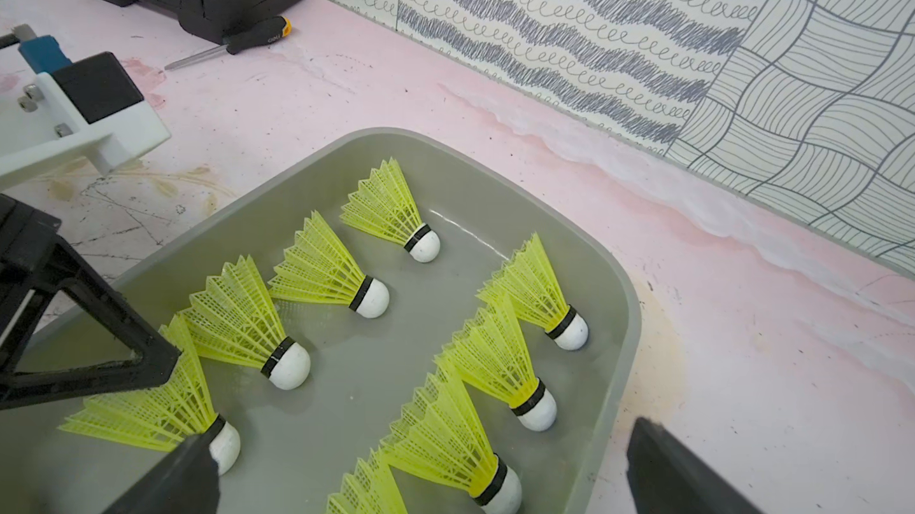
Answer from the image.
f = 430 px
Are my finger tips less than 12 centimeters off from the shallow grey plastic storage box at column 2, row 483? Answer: no
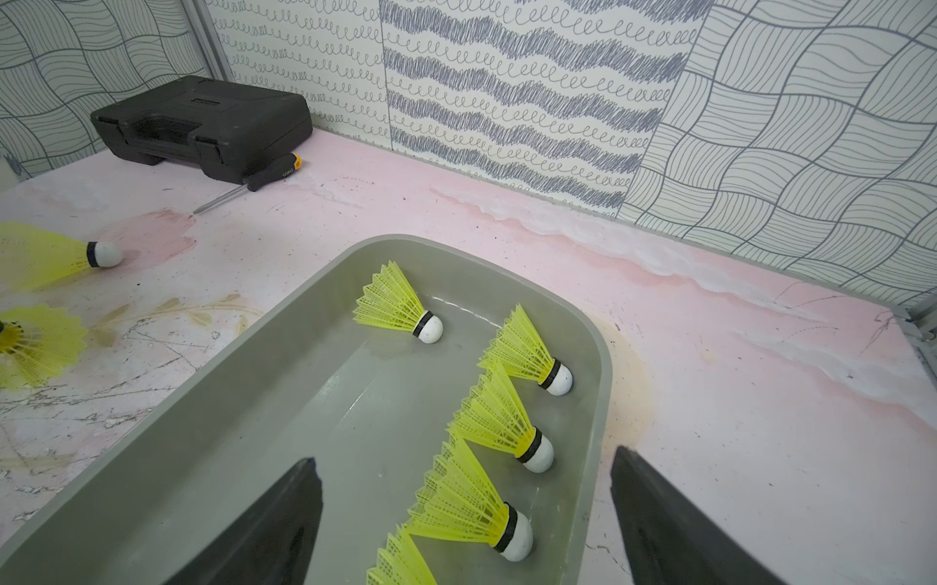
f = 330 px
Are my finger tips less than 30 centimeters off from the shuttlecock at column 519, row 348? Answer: yes
